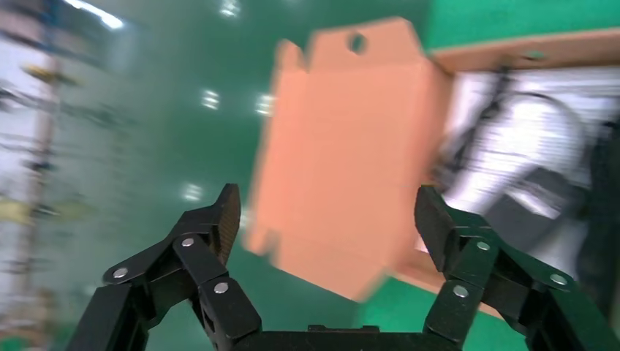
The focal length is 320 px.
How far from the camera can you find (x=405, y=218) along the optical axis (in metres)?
0.348

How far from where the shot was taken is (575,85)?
11.06 inches

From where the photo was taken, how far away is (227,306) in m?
0.083

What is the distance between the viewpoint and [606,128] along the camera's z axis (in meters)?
0.265

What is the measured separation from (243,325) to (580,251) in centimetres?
31.1

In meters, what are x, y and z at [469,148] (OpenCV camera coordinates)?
(0.168, -0.032, 0.334)

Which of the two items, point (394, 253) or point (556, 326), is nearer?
point (556, 326)

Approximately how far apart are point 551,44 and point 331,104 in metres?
0.230

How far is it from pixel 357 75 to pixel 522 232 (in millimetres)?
244

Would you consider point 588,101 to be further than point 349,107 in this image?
No

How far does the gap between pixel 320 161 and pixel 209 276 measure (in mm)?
329

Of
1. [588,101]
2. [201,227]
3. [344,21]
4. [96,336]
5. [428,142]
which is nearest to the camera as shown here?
[96,336]

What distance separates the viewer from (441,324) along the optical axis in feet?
0.252

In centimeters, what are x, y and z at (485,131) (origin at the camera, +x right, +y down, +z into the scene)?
(18.0, -4.9, 32.5)

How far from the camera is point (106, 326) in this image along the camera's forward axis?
7.8 cm

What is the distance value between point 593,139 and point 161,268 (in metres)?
0.341

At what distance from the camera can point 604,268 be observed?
0.253 meters

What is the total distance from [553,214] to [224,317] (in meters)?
0.314

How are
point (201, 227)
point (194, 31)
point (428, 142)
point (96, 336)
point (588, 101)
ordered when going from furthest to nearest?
point (194, 31), point (428, 142), point (588, 101), point (201, 227), point (96, 336)

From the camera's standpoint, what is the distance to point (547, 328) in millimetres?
90

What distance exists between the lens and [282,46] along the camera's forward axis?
533mm

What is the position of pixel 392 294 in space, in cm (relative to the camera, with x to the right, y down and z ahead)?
(9.7, 13.5, 37.2)

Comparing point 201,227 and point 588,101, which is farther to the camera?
point 588,101
